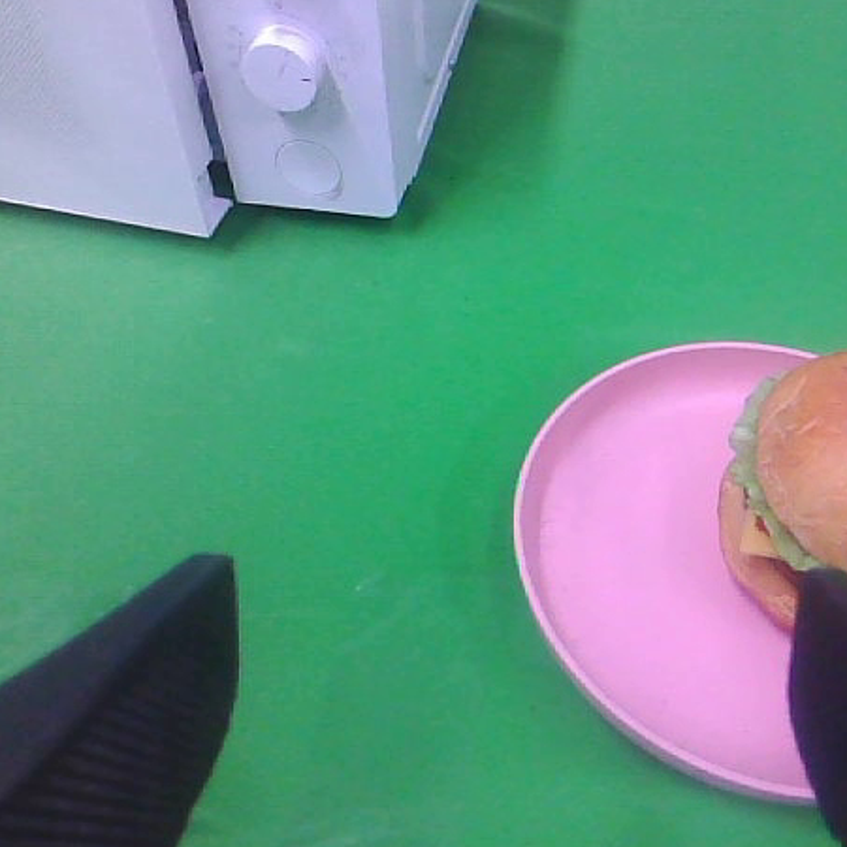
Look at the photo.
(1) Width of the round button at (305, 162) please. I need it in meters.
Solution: 0.035 meters
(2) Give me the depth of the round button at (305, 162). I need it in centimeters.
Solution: 49.5 centimeters
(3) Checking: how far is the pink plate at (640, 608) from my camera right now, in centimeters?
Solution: 38.1 centimeters
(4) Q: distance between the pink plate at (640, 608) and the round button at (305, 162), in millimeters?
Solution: 287 millimeters
